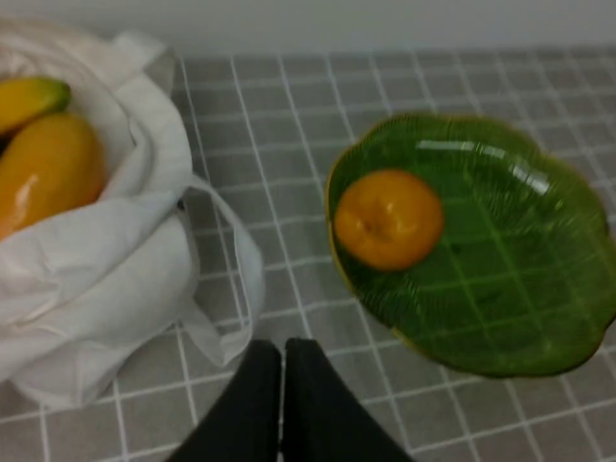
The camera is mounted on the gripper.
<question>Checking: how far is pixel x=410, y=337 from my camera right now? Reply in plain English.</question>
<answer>44.6 centimeters.</answer>
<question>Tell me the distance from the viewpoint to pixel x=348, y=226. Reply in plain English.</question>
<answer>Close to 43.7 centimeters.</answer>
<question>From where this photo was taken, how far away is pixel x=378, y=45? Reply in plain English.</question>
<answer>Close to 60.6 centimeters.</answer>
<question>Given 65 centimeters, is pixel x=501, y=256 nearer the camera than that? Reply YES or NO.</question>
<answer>YES.</answer>
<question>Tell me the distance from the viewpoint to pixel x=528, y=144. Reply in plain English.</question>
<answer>Estimated at 54.1 centimeters.</answer>
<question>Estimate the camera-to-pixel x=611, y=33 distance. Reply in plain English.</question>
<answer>Approximately 70.0 centimeters.</answer>
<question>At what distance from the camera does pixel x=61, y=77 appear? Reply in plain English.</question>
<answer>It's roughly 35.7 centimeters from the lens.</answer>
